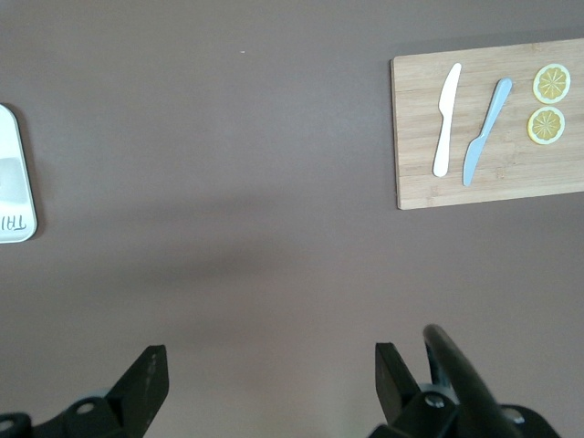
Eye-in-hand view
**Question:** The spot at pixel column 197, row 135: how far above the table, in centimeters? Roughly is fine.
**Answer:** 0

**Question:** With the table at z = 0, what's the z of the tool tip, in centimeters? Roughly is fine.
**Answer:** 43

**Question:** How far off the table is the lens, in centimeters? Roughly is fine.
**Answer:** 58

